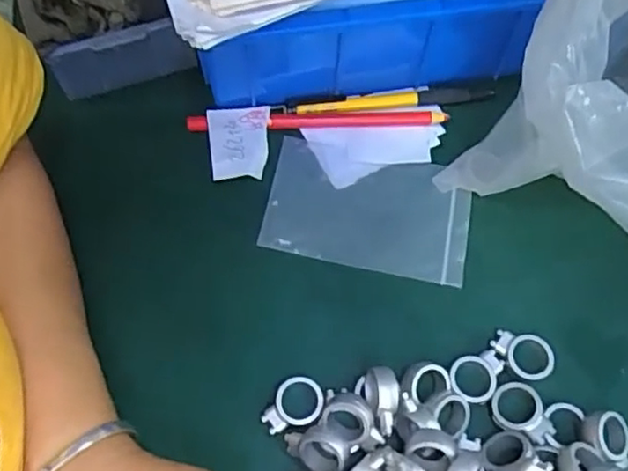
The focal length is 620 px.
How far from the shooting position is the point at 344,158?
0.41 metres

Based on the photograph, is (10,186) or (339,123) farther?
(339,123)

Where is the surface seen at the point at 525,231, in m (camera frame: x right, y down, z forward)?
(0.133, -0.002, 0.392)

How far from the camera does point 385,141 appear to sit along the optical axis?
414 mm

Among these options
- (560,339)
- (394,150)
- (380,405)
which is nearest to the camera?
(380,405)

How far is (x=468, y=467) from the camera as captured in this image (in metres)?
0.30

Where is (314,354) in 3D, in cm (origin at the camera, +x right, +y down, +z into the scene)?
(0.0, 6.6, 34.8)

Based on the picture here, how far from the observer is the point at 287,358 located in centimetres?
34.6

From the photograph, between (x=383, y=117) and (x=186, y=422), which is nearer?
(x=186, y=422)

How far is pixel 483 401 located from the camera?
0.34 metres

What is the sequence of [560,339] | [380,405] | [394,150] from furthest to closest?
[394,150] → [560,339] → [380,405]

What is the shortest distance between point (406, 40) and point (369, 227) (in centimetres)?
13.5

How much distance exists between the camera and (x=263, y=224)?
1.253 ft

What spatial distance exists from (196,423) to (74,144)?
0.649 feet

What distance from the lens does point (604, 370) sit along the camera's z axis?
1.174ft

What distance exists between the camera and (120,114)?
0.42 m

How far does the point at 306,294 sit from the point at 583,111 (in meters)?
0.18

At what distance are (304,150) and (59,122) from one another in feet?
0.54

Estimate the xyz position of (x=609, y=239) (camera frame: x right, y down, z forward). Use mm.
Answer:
(185, 2, 393)

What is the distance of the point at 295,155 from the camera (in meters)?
0.41

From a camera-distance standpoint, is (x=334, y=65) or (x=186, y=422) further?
(x=334, y=65)

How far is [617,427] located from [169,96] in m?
0.34

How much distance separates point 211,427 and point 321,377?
0.212 feet
